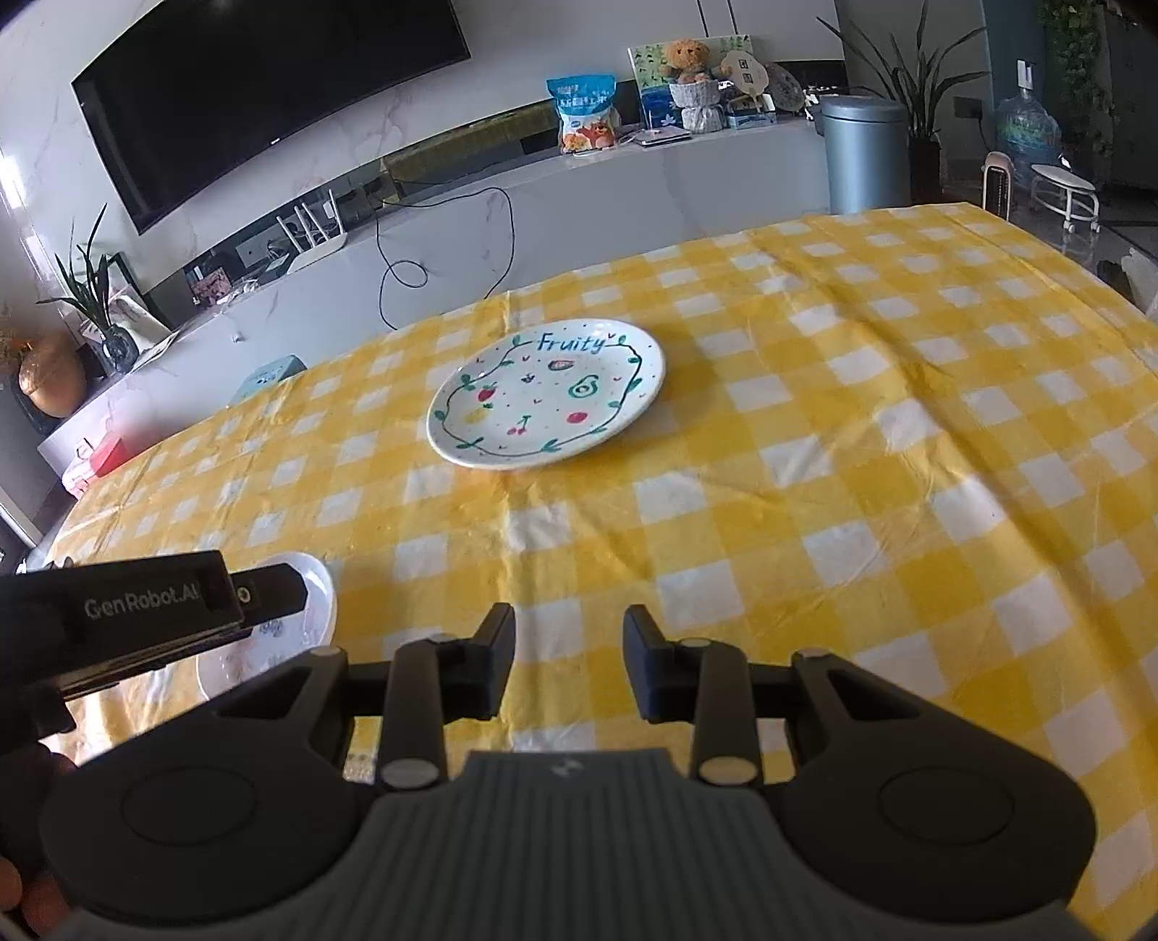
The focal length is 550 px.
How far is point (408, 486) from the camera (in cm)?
29.5
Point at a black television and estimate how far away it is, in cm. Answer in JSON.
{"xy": [307, 64], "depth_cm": 98.3}
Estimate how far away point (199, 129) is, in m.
1.016
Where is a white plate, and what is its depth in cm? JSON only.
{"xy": [552, 390], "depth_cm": 31.1}
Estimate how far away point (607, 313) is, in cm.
37.4
